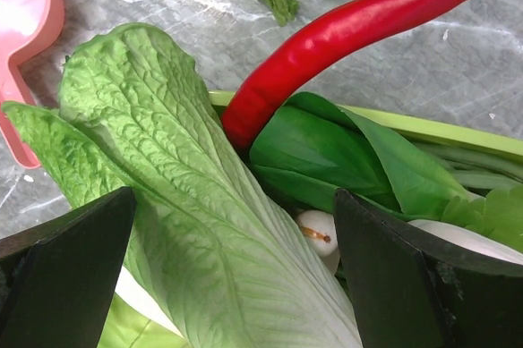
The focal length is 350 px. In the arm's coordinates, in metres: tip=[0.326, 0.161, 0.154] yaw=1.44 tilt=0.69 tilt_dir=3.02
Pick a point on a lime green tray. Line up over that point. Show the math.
Lime green tray: pixel (425, 131)
Where the gripper would land: (231, 197)
Gap right in the image ≈ 0.110 m
Gap up in the image ≈ 0.021 m
Image right, in the arm's axes = (cos(yaw), sin(yaw)) = (cos(1.44), sin(1.44)) = (0.130, 0.991)
Image up, in the arm's axes = (-sin(yaw), cos(yaw)) = (-0.991, 0.130)
Move = gap right × image right + gap up × image up = 0.110 × (0.130, 0.991) + 0.021 × (-0.991, 0.130) = (-0.007, 0.112) m
New position = tip + move = (0.326, 0.161) + (-0.007, 0.112) = (0.319, 0.273) m
Length of the move = √((-0.007)² + 0.112²) = 0.112 m
Lined up before moving (within 0.02 m)? 0.112 ≥ 0.02, so no
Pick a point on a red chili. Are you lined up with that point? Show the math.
Red chili: pixel (381, 14)
Where the gripper would land: (231, 197)
Gap right in the image ≈ 0.062 m
Gap up in the image ≈ 0.075 m
Image right, in the arm's axes = (cos(yaw), sin(yaw)) = (cos(1.44), sin(1.44)) = (0.130, 0.991)
Image up, in the arm's axes = (-sin(yaw), cos(yaw)) = (-0.991, 0.130)
Move = gap right × image right + gap up × image up = 0.062 × (0.130, 0.991) + 0.075 × (-0.991, 0.130) = (-0.066, 0.071) m
New position = tip + move = (0.326, 0.161) + (-0.066, 0.071) = (0.260, 0.232) m
Length of the move = √((-0.066)² + 0.071²) = 0.097 m
Lined up (within 0.02 m)? 0.097 ≥ 0.02, so no
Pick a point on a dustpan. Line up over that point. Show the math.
Dustpan: pixel (7, 12)
Where the gripper would land: (231, 197)
Gap right in the image ≈ -0.179 m
Gap up in the image ≈ 0.105 m
Image right, in the arm's axes = (cos(yaw), sin(yaw)) = (cos(1.44), sin(1.44)) = (0.130, 0.991)
Image up, in the arm's axes = (-sin(yaw), cos(yaw)) = (-0.991, 0.130)
Move = gap right × image right + gap up × image up = -0.179 × (0.130, 0.991) + 0.105 × (-0.991, 0.130) = (-0.127, -0.164) m
New position = tip + move = (0.326, 0.161) + (-0.127, -0.164) = (0.199, -0.003) m
Length of the move = √((-0.127)² + (-0.164)²) = 0.207 m
Lined up before moving (within 0.02 m)? 0.207 ≥ 0.02, so no
